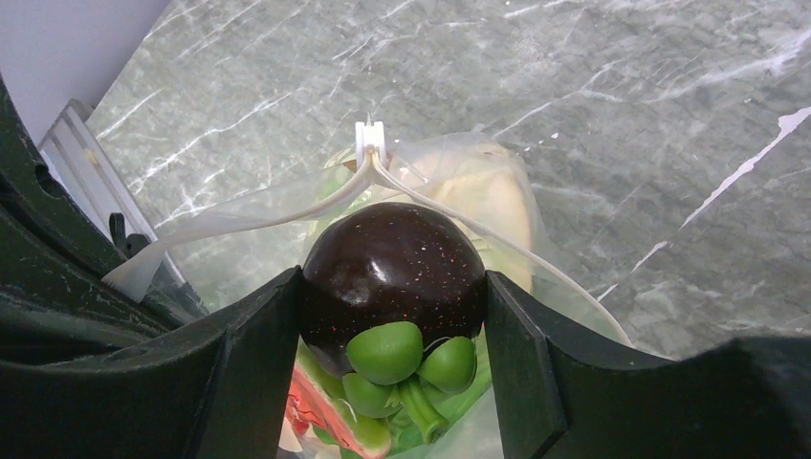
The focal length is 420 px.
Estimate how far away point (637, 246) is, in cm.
27.2
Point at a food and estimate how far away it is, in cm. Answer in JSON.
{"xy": [392, 295], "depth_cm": 11.9}
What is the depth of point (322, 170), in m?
0.35
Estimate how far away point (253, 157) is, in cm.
38.6
